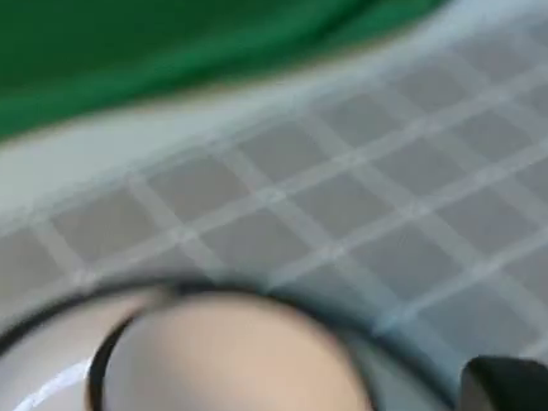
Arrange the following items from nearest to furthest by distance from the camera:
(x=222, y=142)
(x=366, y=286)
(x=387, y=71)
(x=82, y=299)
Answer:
(x=82, y=299), (x=366, y=286), (x=222, y=142), (x=387, y=71)

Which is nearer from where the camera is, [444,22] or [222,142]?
[222,142]

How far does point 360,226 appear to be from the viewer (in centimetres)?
48.3

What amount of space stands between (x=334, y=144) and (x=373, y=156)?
0.018 m

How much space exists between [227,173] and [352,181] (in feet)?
0.180

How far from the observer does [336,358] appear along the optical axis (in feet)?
1.021

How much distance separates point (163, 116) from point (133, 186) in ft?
0.168

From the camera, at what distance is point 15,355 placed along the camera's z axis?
366 millimetres

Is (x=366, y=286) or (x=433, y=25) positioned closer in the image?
(x=366, y=286)

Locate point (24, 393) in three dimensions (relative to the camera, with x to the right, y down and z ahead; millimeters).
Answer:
(-80, 61, 364)

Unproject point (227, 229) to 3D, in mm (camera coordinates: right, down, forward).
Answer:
(-19, 10, 467)

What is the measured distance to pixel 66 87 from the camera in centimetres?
49.2

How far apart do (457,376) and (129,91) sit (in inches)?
7.55

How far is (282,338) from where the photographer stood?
1.039 feet

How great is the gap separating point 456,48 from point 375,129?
3.55 inches

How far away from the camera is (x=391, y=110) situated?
1.799 ft

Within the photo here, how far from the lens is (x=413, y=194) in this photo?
1.654ft

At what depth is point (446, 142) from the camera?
53.6 cm

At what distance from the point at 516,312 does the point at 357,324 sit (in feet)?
0.213

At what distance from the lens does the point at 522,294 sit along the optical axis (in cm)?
47.0

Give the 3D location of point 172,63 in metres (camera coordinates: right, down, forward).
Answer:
(-0.046, -0.065, 0.524)

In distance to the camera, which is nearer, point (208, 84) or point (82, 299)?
point (82, 299)

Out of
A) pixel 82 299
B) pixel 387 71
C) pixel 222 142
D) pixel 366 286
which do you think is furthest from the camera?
pixel 387 71
